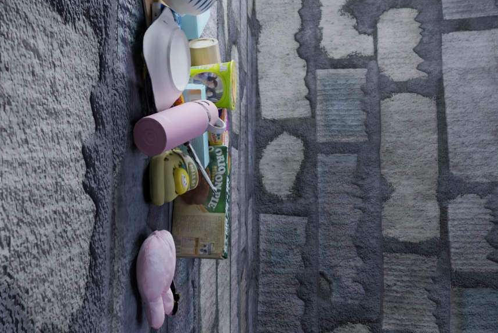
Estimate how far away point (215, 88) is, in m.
1.13
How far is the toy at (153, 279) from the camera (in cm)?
89.7
